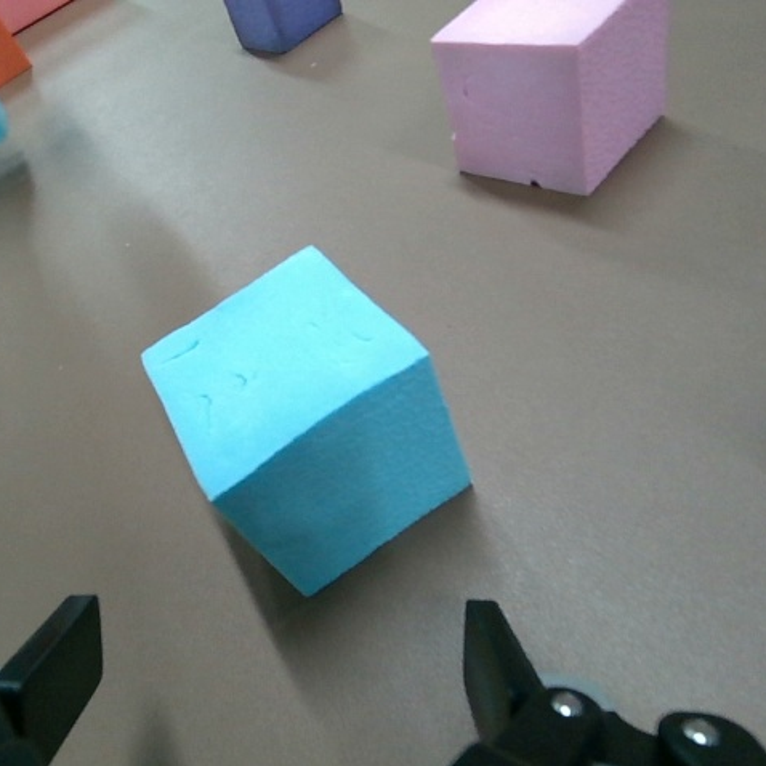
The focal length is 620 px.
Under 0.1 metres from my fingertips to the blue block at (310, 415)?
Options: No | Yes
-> Yes
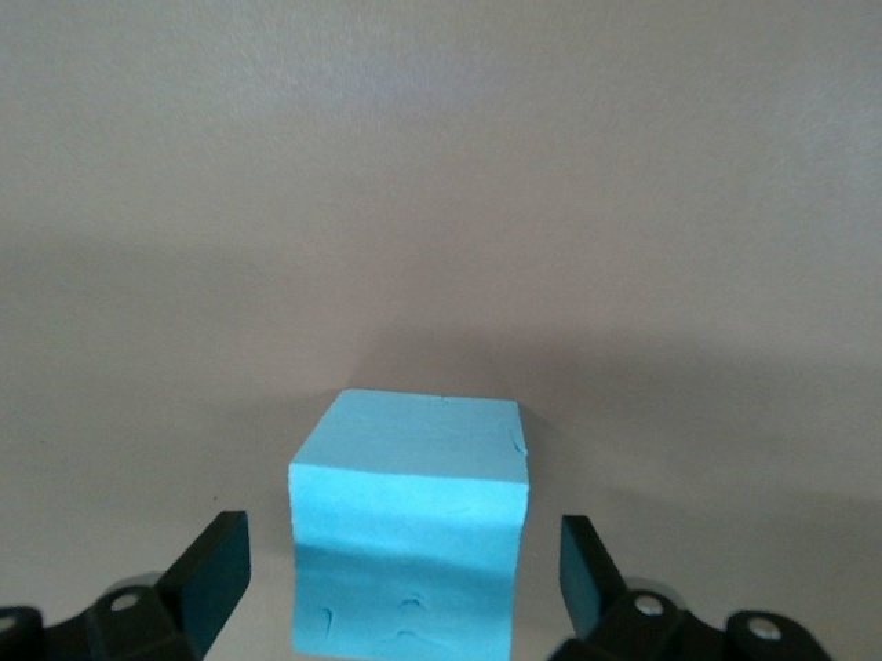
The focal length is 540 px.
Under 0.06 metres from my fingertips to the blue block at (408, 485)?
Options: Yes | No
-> Yes
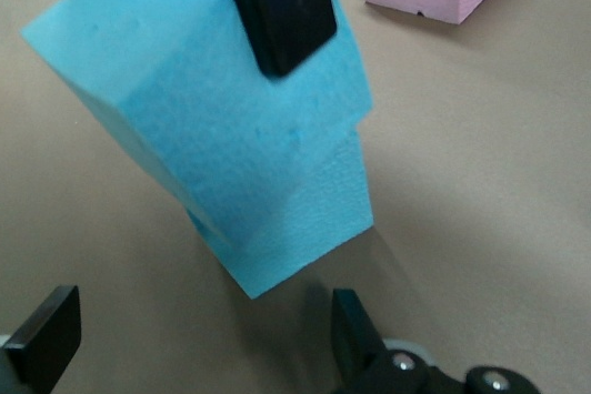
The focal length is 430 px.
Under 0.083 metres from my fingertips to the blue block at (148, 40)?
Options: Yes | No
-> No
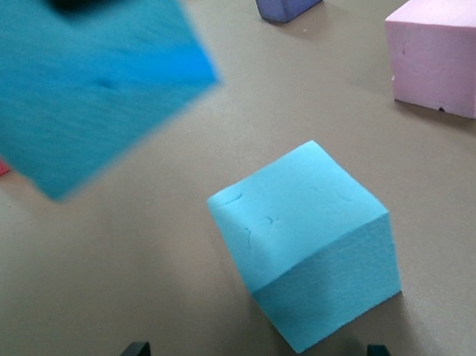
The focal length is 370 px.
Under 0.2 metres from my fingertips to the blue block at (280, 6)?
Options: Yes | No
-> No
